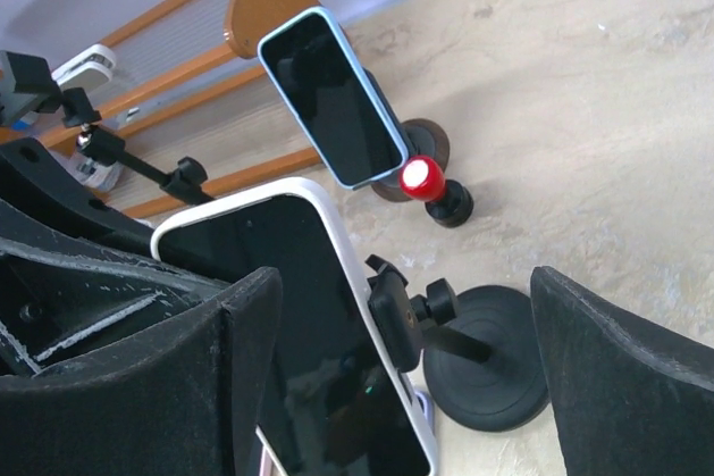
Relative to my fingertips, how far to the side is the red knob at [420, 177], in cm?
Answer:
right: 0.9 centimetres
In this picture, the taller stand at [467, 382] is left of the gripper or right?
Answer:
right
Left or right: which way must the jaws travel to line up with the phone at [312, 67]?
Answer:
left
How far does the hand need to go straight ahead to be even with the red knob at [420, 177], in cm?
Answer:
19.7 centimetres
